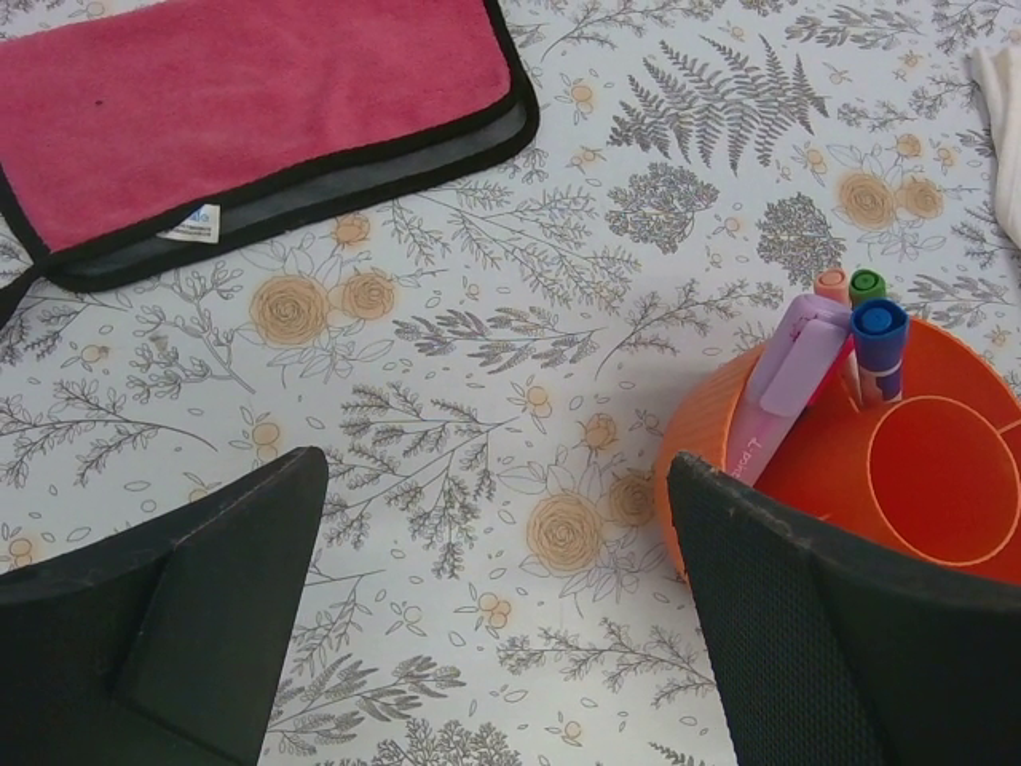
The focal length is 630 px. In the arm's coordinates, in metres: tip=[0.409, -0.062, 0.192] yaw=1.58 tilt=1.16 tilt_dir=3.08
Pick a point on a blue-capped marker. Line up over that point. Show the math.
Blue-capped marker: pixel (881, 323)
Going straight down, the gripper lands at: (439, 518)
Gap right in the image ≈ 0.134 m
Gap up in the image ≈ 0.056 m
Image right, in the arm's axes = (cos(yaw), sin(yaw)) = (cos(1.58), sin(1.58)) = (-0.009, 1.000)
Image up, in the arm's axes = (-sin(yaw), cos(yaw)) = (-1.000, -0.009)
Move = gap right * image right + gap up * image up = 0.134 * (-0.009, 1.000) + 0.056 * (-1.000, -0.009) = (-0.057, 0.133) m
Goal = tip + move = (0.409, -0.062) + (-0.057, 0.133) = (0.352, 0.071) m
Distance to move = sqrt((-0.057)^2 + 0.133^2) = 0.145 m
Lined up already (within 0.02 m)? 0.145 >= 0.02, so no
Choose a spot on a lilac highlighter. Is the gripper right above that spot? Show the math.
Lilac highlighter: pixel (806, 343)
Going straight down, the gripper lands at: (439, 518)
Gap right in the image ≈ 0.119 m
Gap up in the image ≈ 0.054 m
Image right, in the arm's axes = (cos(yaw), sin(yaw)) = (cos(1.58), sin(1.58)) = (-0.009, 1.000)
Image up, in the arm's axes = (-sin(yaw), cos(yaw)) = (-1.000, -0.009)
Move = gap right * image right + gap up * image up = 0.119 * (-0.009, 1.000) + 0.054 * (-1.000, -0.009) = (-0.055, 0.119) m
Goal = tip + move = (0.409, -0.062) + (-0.055, 0.119) = (0.354, 0.057) m
Distance to move = sqrt((-0.055)^2 + 0.119^2) = 0.131 m
Lined up (within 0.02 m)? 0.131 >= 0.02, so no
